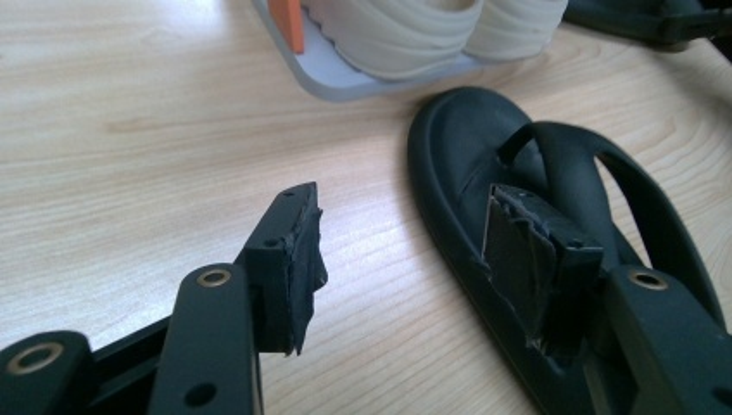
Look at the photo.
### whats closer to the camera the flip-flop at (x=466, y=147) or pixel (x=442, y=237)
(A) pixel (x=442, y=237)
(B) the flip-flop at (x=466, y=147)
(A) pixel (x=442, y=237)

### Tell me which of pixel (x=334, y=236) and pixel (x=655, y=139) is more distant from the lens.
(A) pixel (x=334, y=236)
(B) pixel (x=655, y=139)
(B) pixel (x=655, y=139)

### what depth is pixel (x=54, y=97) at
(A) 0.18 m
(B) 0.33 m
(A) 0.18 m

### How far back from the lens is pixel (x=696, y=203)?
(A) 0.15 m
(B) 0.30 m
(B) 0.30 m

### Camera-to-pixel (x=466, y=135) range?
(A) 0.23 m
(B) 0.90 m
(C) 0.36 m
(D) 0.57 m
(A) 0.23 m

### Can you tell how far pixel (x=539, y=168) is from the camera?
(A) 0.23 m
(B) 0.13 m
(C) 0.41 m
(A) 0.23 m

